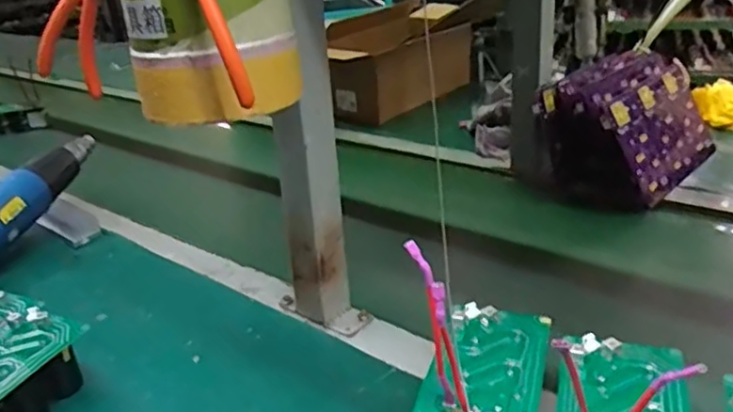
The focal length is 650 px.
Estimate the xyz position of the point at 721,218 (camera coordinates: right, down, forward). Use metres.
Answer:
(0.429, 0.015, 0.827)

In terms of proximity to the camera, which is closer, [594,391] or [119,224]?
[594,391]

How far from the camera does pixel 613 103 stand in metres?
0.830

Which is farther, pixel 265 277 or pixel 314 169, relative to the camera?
pixel 265 277

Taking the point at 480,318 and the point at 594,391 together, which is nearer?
the point at 594,391

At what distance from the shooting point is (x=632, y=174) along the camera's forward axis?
0.825m

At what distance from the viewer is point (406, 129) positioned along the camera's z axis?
1.292 meters

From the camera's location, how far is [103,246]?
32.25 inches

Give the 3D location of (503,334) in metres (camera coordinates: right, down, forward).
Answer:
(0.107, 0.101, 0.523)

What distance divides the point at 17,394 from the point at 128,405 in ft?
0.299

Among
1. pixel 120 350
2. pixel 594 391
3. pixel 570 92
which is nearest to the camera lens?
pixel 594 391

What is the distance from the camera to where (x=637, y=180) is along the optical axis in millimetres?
823

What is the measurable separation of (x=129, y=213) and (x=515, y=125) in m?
0.577

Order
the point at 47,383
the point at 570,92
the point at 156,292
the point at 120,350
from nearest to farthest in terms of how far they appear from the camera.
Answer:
the point at 47,383 → the point at 120,350 → the point at 156,292 → the point at 570,92

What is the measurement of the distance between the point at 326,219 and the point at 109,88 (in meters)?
1.021

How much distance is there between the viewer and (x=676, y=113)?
3.017 ft

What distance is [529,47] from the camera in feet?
2.867

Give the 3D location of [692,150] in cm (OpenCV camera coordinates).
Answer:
(44.4, -7.6, 92.9)

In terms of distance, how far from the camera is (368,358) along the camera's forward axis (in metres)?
0.588

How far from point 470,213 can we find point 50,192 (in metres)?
0.597

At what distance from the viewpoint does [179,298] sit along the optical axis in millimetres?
694

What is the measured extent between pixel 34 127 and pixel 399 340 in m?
1.064

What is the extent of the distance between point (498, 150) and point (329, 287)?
18.61 inches
